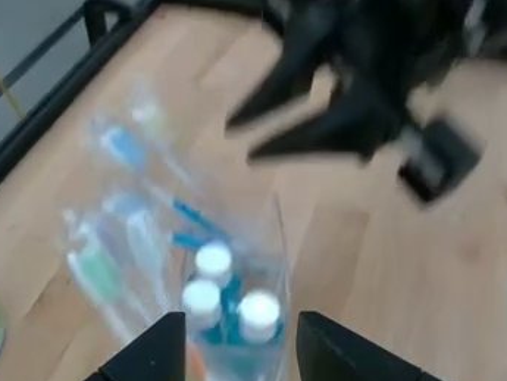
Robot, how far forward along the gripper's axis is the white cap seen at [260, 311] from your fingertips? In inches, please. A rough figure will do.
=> roughly 6 inches
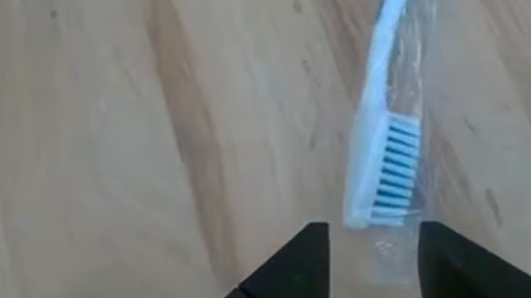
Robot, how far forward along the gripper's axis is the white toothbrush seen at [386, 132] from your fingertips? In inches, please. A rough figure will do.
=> roughly 1 inch
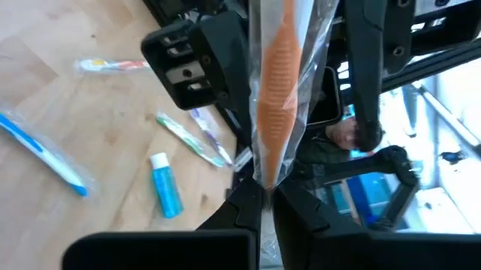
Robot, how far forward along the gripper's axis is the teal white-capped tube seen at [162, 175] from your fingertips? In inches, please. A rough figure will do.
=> roughly 8 inches
